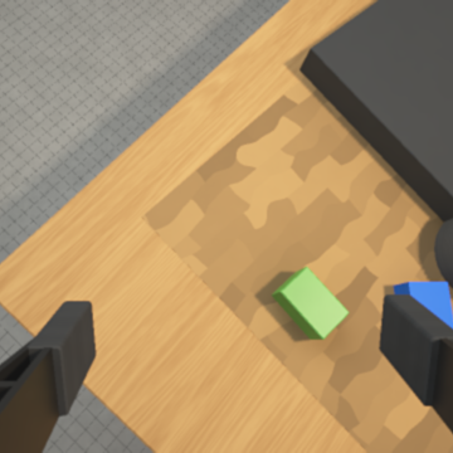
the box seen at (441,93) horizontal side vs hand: Right.
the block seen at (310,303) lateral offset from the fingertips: Right: 7.7 centimetres.
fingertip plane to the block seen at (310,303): 19.9 centimetres.
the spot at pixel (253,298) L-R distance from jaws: Right: 3.3 centimetres.
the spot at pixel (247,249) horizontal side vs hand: Right.
